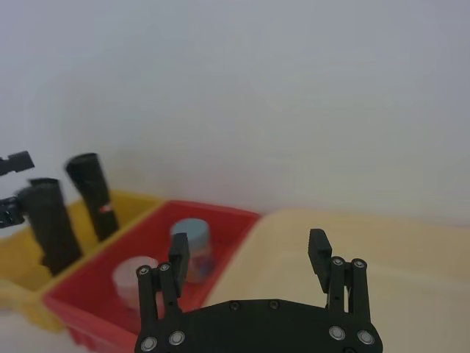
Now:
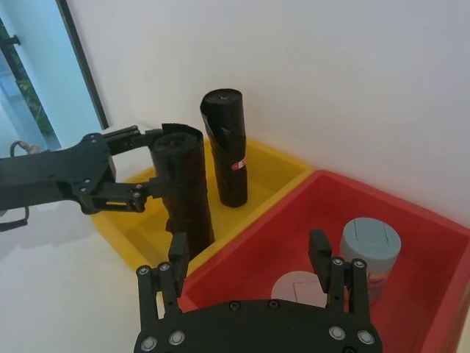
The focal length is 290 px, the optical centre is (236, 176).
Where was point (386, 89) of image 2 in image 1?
[189, 137]
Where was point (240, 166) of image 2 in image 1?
[107, 209]
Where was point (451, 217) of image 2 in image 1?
[249, 210]
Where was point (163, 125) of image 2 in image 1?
[31, 181]
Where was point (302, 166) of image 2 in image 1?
[154, 200]
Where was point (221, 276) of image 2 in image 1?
[89, 283]
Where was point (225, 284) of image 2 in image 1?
[94, 291]
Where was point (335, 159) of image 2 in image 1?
[178, 191]
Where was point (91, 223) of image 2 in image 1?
out of view
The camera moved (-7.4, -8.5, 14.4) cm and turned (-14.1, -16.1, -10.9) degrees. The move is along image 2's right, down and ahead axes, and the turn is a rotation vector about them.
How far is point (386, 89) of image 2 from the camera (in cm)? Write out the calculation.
Same point in image 1: (189, 137)
Lens distortion: small
Without the rotation = (189, 137) rotated by (14.1, 16.1, 10.9) degrees = (287, 59)
Shift in x = 287 - 386 = -99 px
Pixels from centre = 287 - 236 = 51 px
Depth = (focal length * move right - pixels from centre * move ahead) / shift = (290 * (-7.4) - 51 * 14.4) / (-99) = (-2146 - 734.4) / (-99) = -2880.4 / (-99) = 29.1 cm
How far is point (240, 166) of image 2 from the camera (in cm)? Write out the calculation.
Same point in image 1: (107, 209)
Lens distortion: small
Without the rotation = (107, 209) rotated by (14.1, 16.1, 10.9) degrees = (198, 122)
Shift in y = 122 - 166 = -44 px
Pixels from centre = 122 - 176 = -54 px
Depth = (focal length * move down - pixels from centre * move ahead) / shift = (290 * (-8.5) - (-54) * 14.4) / (-44) = (-2465 - (-777.6)) / (-44) = -1687.4 / (-44) = 38.4 cm
